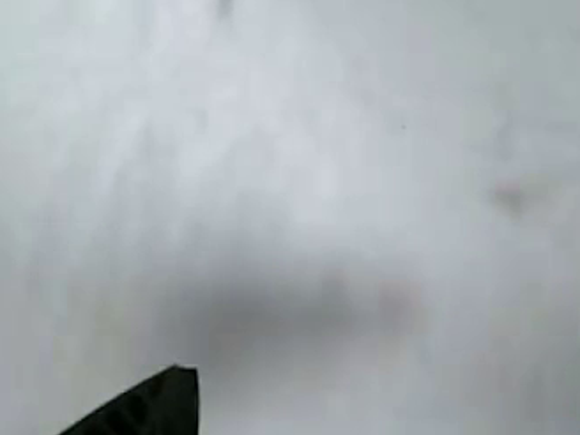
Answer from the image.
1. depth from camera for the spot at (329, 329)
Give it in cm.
approx. 16.7 cm
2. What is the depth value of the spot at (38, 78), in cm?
approx. 17.9 cm
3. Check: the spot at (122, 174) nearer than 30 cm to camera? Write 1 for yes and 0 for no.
1
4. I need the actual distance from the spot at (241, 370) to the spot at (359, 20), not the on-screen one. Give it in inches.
approx. 3.2 in
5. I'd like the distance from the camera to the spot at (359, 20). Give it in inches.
approx. 7.1 in
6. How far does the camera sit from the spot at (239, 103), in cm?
approx. 17.7 cm
